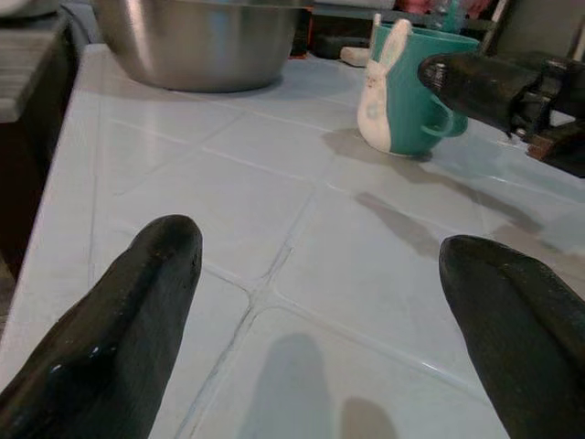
depth check: the spot at pixel column 148, row 198 beyond the spot at pixel column 552, row 105?
a: No
b: Yes
Answer: b
How far from the camera would you say the spot at pixel column 190, row 206 is?
a: 381 mm
b: 223 mm
c: 1109 mm
d: 650 mm
Answer: b
how far is the spot at pixel column 525, row 404 from the spot at pixel column 296, row 133 in real life
a: 1277 mm
b: 300 mm
c: 619 mm
Answer: b
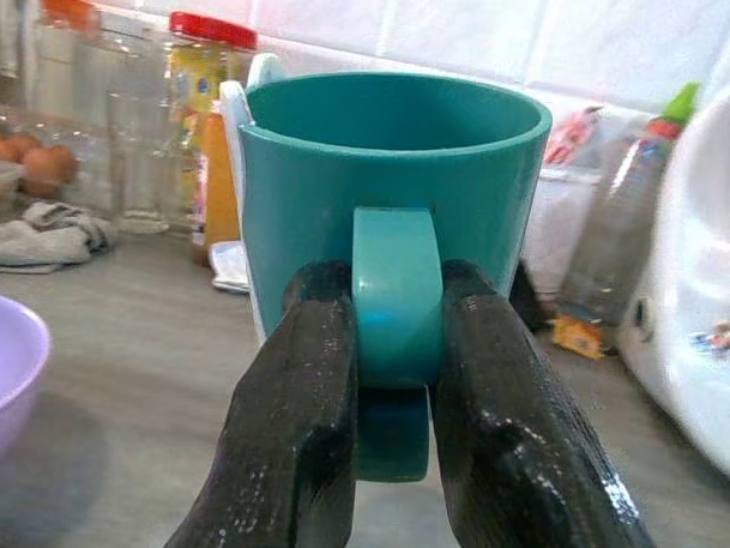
depth check: the spot at pixel column 263, row 285 beyond the spot at pixel column 149, row 265?
a: No
b: Yes
Answer: a
How far from the camera would you say the spot at pixel column 128, row 283 is?
a: 439 mm
b: 215 mm
c: 105 mm
Answer: a
how far is the spot at pixel column 446, row 83 from the spot at pixel column 511, row 104 in real life
a: 71 mm
b: 43 mm
c: 26 mm
Answer: c
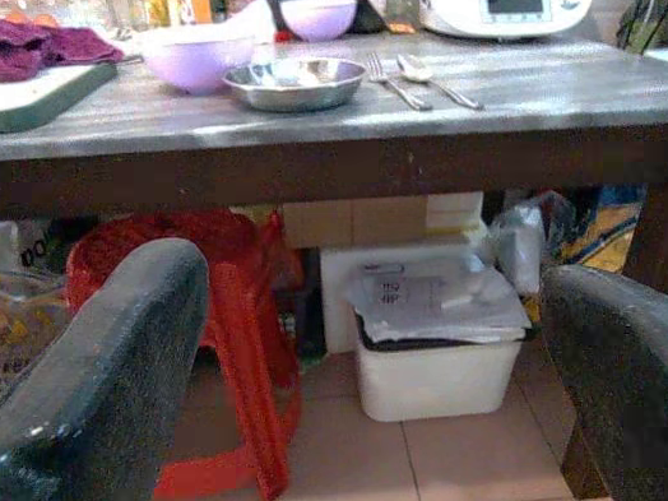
depth check: the spot at pixel column 658, row 98 beyond the spot at pixel column 375, row 497?
a: No
b: Yes
Answer: a
How far from the camera would you say the spot at pixel column 126, row 116 is?
a: 547 mm
b: 1054 mm
Answer: a
how far is the spot at pixel column 72, row 154 from the spot at pixel column 361, row 212 in real life
a: 242 mm
b: 1110 mm
c: 402 mm
d: 668 mm
Answer: d
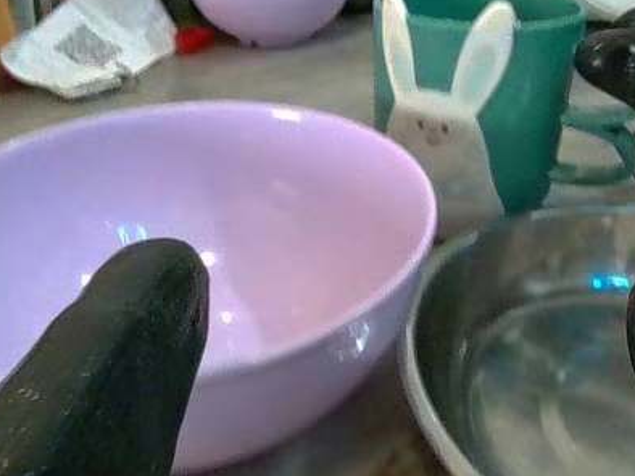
How far from the camera would you say the spot at pixel column 429, row 360 is?
a: 183 mm
b: 67 mm
c: 111 mm
d: 40 mm
Answer: a
how far is the spot at pixel column 76, row 217 from the spot at pixel column 506, row 205 in real life
a: 154 mm
b: 83 mm
Answer: a
